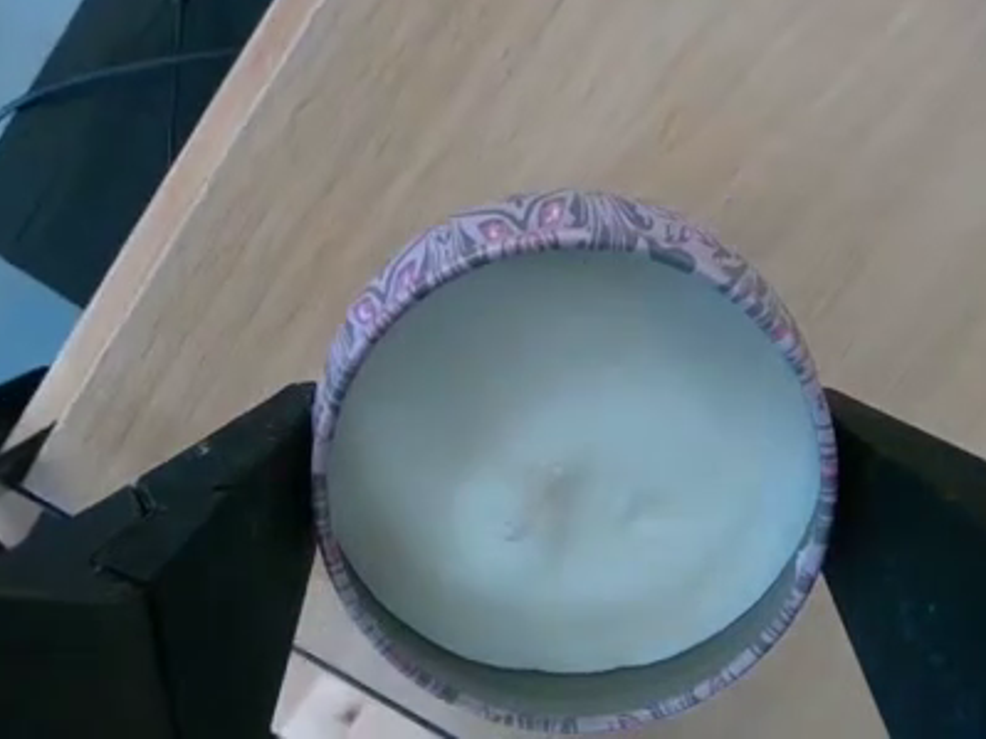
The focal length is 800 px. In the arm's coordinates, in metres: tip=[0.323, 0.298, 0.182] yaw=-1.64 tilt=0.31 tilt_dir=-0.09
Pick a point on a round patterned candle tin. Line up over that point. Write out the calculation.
Round patterned candle tin: at (572, 478)
Going straight down, the gripper lands at: (563, 441)
Error right in the image ≈ 0.000 m
Error up in the image ≈ -0.001 m
Image right, in the arm's axes = (cos(yaw), sin(yaw)) = (cos(-1.64), sin(-1.64)) = (-0.069, -0.998)
Image up, in the arm's axes = (-sin(yaw), cos(yaw)) = (0.998, -0.069)
Move = error right × image right + error up × image up = 0.000 × (-0.069, -0.998) + (-0.001) × (0.998, -0.069) = (-0.001, 0.000) m
New position = tip + move = (0.323, 0.298) + (-0.001, 0.000) = (0.322, 0.298) m
Distance to move = √((-0.001)² + 0.000²) = 0.001 m
Lined up already (within 0.02 m)? 0.001 < 0.02, so yes
